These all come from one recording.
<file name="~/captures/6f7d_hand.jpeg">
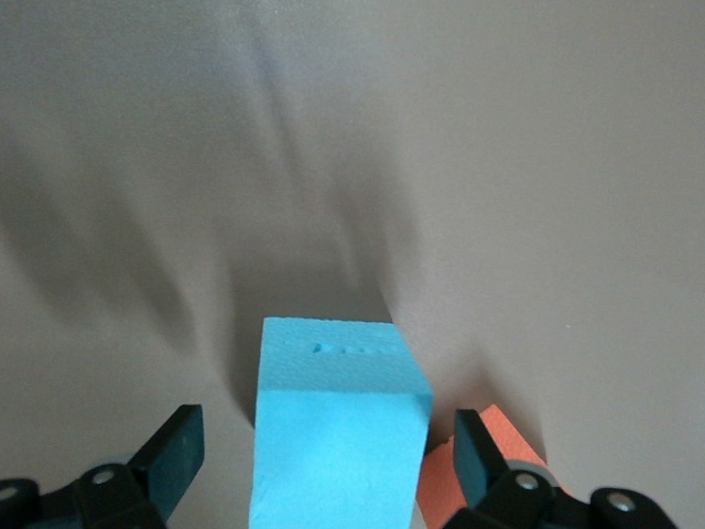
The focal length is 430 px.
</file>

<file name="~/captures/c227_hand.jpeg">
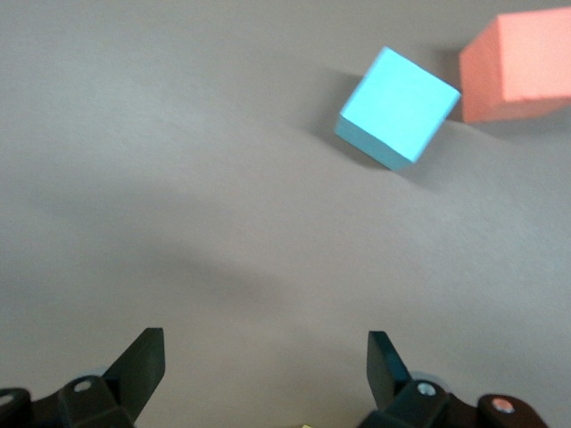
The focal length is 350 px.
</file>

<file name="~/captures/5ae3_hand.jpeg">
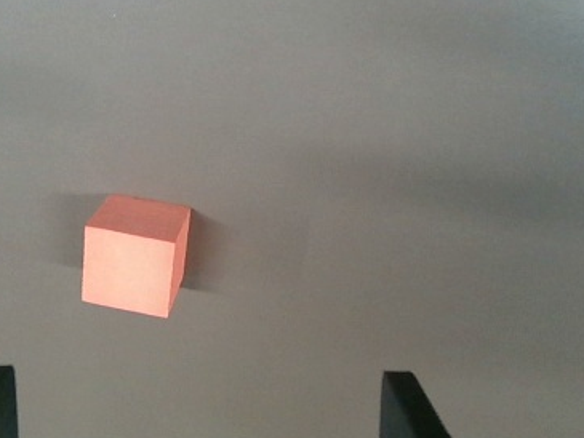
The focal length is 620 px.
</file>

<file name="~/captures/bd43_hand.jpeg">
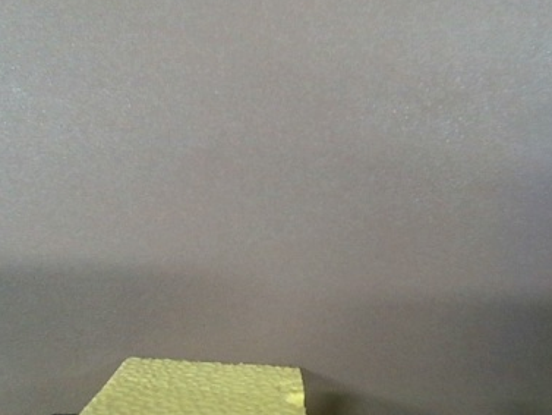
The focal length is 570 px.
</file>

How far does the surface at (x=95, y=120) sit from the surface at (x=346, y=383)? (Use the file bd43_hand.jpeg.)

approx 12.0 cm

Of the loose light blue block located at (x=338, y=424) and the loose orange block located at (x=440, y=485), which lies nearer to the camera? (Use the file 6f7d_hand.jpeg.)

It looks like the loose light blue block is nearer.

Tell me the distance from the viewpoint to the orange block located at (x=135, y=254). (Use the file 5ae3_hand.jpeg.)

41.2 cm.

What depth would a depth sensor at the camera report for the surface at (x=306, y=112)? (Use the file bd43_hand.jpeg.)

18.8 cm or so.

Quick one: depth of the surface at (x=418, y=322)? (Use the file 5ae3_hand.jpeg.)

About 49.9 cm from the camera.

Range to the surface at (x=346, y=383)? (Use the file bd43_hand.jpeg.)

Around 18.8 cm.

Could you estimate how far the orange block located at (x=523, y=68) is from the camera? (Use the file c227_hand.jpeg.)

Looks like 23.5 cm.

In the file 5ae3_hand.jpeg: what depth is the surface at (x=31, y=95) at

About 42.7 cm from the camera.

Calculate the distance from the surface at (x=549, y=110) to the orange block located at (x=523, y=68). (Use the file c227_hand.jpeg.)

That's roughly 6.1 cm.

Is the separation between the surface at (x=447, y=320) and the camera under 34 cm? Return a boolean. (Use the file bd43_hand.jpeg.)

True

